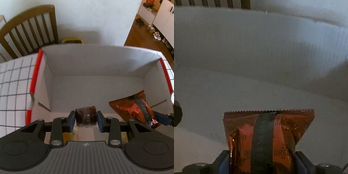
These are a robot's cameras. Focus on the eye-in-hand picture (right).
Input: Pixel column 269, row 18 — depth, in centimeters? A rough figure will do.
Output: approximately 22 centimeters
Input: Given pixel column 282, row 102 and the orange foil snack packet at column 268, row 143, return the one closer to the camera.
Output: the orange foil snack packet at column 268, row 143
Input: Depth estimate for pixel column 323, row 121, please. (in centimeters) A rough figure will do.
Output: approximately 26 centimeters
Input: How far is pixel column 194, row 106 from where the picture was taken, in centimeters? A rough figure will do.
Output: approximately 28 centimeters
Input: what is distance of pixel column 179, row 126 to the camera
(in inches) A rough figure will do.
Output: approximately 11 inches
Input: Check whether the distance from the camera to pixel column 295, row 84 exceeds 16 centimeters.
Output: yes
